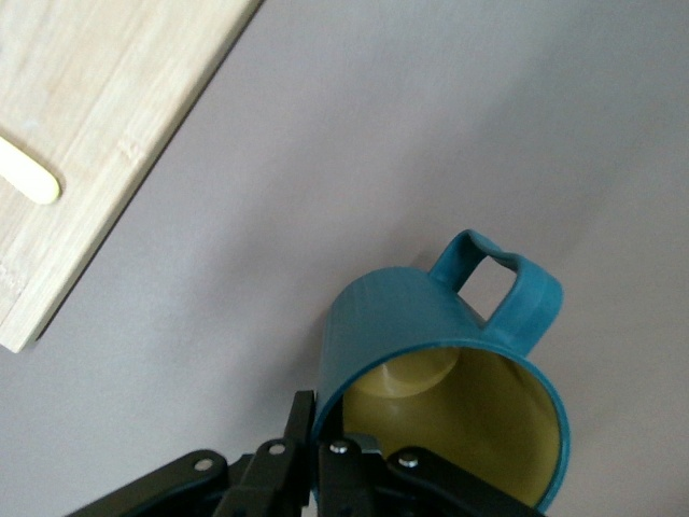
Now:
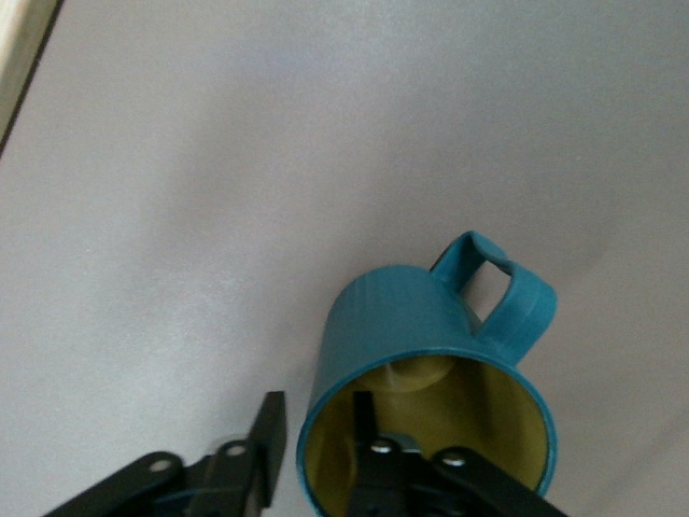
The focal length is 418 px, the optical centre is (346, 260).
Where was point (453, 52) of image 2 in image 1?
[410, 226]
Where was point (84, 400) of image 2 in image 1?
[130, 417]
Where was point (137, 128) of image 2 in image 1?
[191, 248]
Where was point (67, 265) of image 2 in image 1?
[131, 328]
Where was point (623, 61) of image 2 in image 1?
[522, 245]
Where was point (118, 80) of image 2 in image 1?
[183, 216]
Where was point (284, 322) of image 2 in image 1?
[278, 382]
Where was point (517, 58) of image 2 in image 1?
[452, 235]
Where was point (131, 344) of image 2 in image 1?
[169, 384]
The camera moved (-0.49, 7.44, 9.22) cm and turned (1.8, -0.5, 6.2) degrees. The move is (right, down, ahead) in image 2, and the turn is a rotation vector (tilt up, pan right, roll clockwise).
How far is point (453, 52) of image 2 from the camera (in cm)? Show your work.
Same point in image 1: (410, 226)
Lens distortion: small
With the camera's turn undone = (410, 226) rotated by (-1.8, 0.5, -6.2) degrees = (410, 232)
Parallax in y = 232 - 52 = 180 px
Pixels from centre = 232 - 260 = -28 px
Depth = (focal length · move down - pixels from centre · move ahead) / parallax = (418 · 7.44 - (-28) · 9.22) / 180 = (3109.92 - (-258.16)) / 180 = 3368.08 / 180 = 18.7 cm
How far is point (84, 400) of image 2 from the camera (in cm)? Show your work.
Same point in image 1: (130, 417)
Lens distortion: small
With the camera's turn undone = (130, 417) rotated by (-1.8, 0.5, -6.2) degrees = (151, 454)
Parallax in x = 151 - 84 = 67 px
Pixels from centre = 151 - 346 = -195 px
Depth = (focal length · move right - pixels from centre · move ahead) / parallax = (418 · (-0.49) - (-195) · 9.22) / 67 = (-204.82 - (-1797.9)) / 67 = 1593.08 / 67 = 23.8 cm
